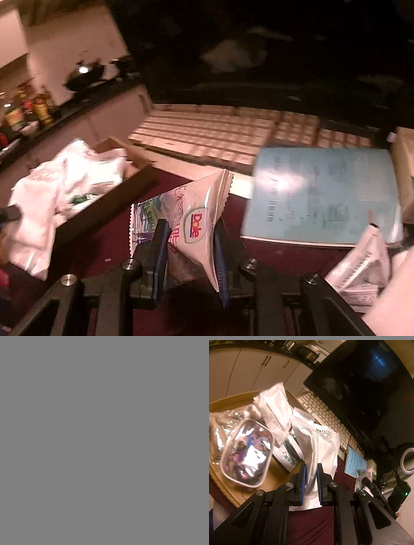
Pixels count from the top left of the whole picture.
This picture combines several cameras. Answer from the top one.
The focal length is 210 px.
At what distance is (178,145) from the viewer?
0.319m

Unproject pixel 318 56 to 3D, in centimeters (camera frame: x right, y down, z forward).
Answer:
(14.3, -14.0, 20.8)

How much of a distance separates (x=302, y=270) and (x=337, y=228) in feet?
0.162

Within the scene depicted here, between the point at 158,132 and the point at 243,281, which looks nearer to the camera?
the point at 243,281

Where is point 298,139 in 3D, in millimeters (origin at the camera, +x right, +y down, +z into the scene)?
(115, -35, 243)

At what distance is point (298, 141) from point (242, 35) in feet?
0.538

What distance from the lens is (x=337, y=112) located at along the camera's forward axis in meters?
0.240

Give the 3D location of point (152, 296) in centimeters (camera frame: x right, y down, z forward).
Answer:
(-1.6, 4.1, 5.5)

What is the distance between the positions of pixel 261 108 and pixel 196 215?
0.267m

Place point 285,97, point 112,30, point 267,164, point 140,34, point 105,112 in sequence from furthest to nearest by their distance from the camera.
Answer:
point 112,30, point 105,112, point 140,34, point 285,97, point 267,164

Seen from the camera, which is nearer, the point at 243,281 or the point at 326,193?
the point at 243,281

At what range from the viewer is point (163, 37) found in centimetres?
31.9

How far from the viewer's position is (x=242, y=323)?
123 millimetres

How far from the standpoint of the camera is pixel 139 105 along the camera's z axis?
3.782ft

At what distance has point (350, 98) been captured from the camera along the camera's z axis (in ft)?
0.704

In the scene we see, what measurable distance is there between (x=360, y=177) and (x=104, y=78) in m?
1.534

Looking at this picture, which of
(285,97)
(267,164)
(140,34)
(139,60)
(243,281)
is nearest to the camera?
(243,281)

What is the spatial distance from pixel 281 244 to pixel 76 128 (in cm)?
106.3

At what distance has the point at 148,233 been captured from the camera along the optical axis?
0.112m

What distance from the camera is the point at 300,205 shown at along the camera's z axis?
0.183 meters

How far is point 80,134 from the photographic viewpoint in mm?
924

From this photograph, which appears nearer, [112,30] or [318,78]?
[318,78]

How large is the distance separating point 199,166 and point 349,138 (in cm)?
20.7
